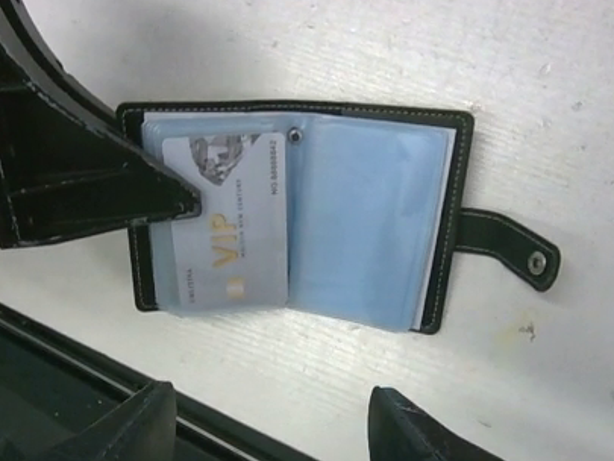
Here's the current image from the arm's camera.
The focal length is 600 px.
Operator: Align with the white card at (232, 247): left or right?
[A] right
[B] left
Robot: B
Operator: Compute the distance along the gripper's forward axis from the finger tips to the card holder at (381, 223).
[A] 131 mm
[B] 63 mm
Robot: A
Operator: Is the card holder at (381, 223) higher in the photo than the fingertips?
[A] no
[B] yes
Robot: B
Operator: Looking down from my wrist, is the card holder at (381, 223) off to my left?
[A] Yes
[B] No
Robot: B
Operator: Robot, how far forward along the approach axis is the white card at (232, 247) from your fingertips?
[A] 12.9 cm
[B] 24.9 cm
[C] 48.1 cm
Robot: A
